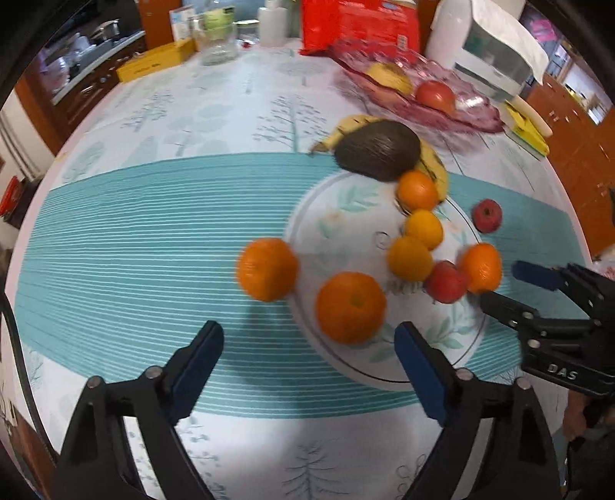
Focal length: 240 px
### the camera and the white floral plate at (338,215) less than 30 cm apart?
Yes.

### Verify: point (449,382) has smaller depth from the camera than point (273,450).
Yes.

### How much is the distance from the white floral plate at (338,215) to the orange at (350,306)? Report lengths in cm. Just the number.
9.0

